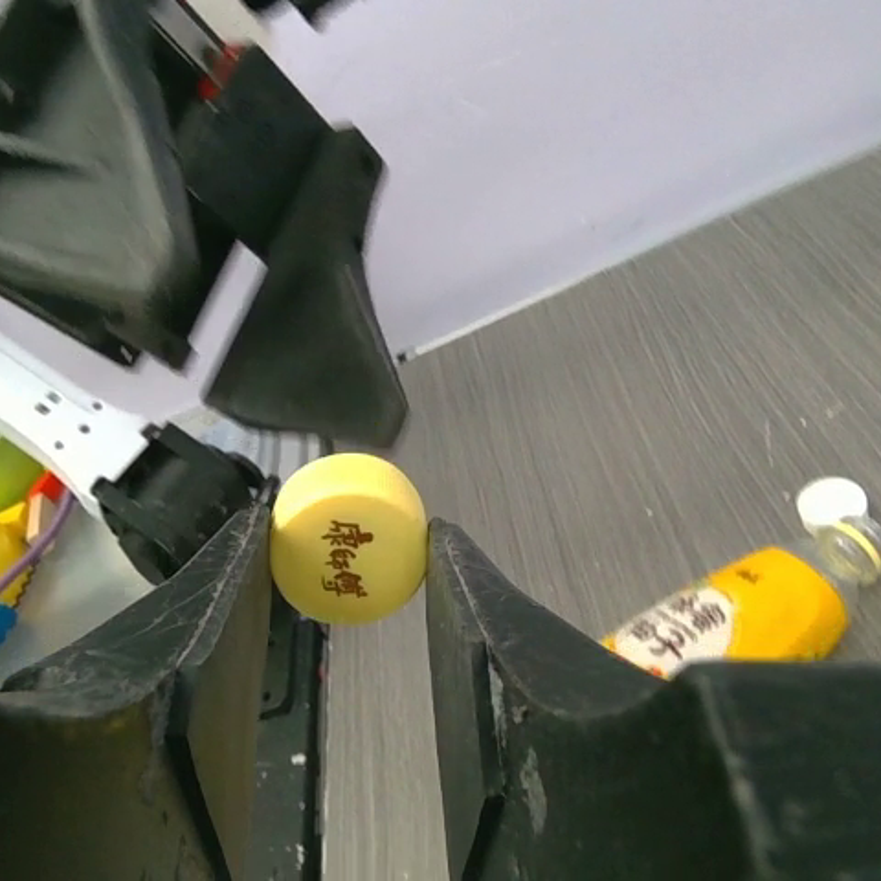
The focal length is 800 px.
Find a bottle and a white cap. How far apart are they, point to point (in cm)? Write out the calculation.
Bottle: pixel (768, 610), depth: about 33.8 cm
White cap: pixel (832, 500), depth: about 39.5 cm
Offset across the image: about 7.5 cm
Depth offset = 39.5 - 33.8 = 5.7 cm
Total distance = sqrt(offset across the image^2 + depth offset^2) = sqrt(7.5^2 + 5.7^2) = 9.4 cm
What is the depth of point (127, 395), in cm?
82.7
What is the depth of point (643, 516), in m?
0.466
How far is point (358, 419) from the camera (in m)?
0.194
